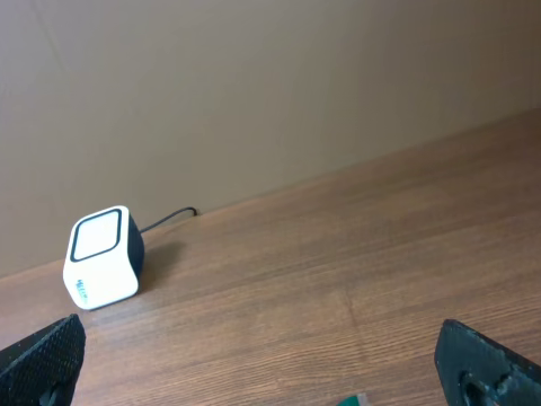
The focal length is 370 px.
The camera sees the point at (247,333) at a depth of 0.358 metres.
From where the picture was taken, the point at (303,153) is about 0.609 metres away.
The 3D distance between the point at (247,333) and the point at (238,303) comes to 0.047 metres.
